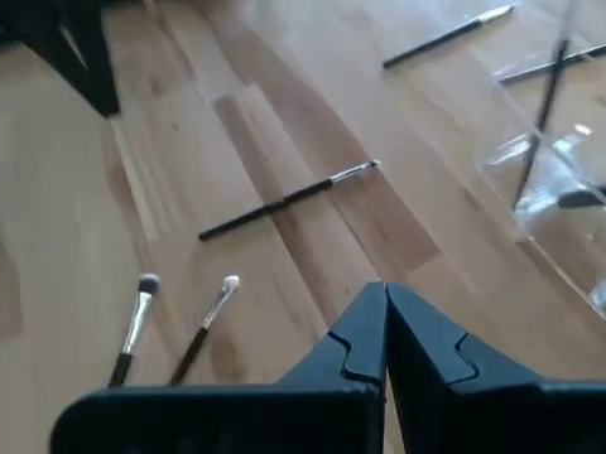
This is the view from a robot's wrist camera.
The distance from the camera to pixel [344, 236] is 0.28 m.
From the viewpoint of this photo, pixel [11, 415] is 0.27 m away.
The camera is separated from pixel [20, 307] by 0.31 m.
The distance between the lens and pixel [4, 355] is 0.29 m.
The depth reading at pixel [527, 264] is 0.25 m.
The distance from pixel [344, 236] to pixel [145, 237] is 0.15 m.
